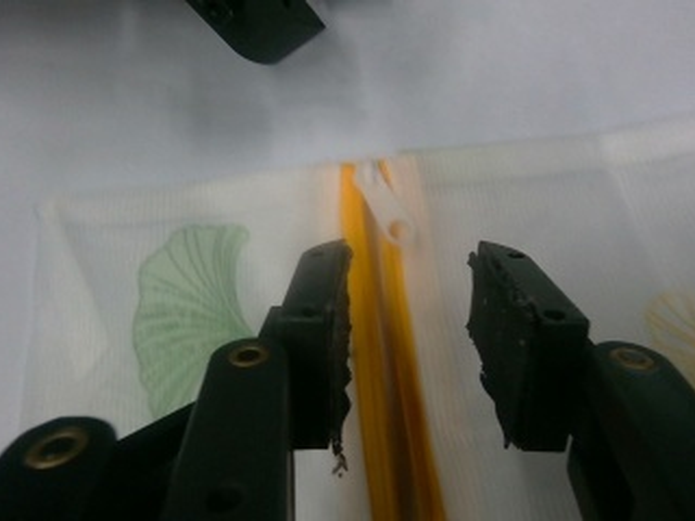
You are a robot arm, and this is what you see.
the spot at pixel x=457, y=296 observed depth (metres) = 0.124
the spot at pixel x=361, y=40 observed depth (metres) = 0.158
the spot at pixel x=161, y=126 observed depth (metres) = 0.149
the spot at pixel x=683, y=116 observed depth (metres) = 0.139
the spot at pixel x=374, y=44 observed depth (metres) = 0.157
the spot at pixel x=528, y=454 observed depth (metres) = 0.109
